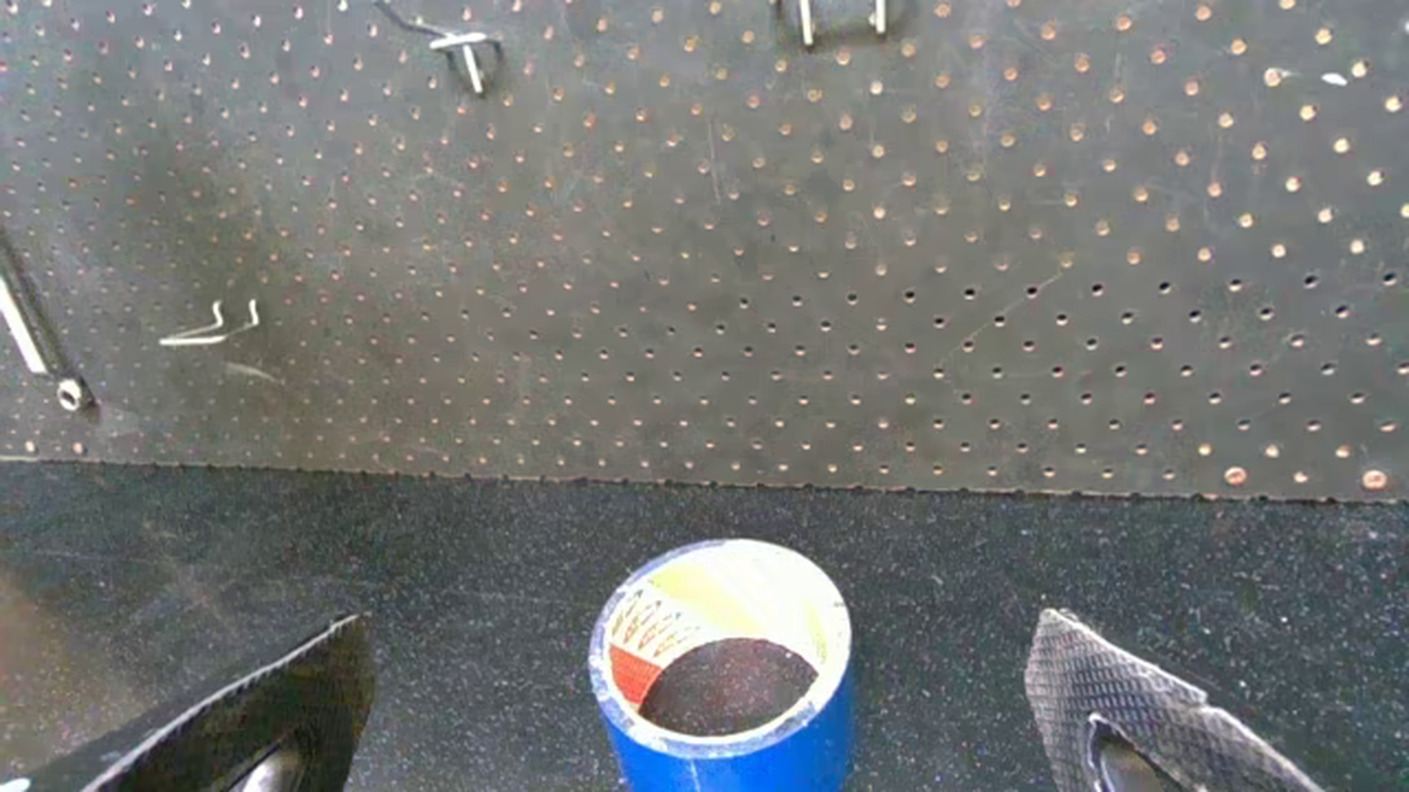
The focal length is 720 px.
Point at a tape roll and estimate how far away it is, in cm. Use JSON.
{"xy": [721, 634], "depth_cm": 29.3}
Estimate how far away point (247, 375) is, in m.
0.46
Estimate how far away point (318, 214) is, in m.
0.40
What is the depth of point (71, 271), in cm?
45.7
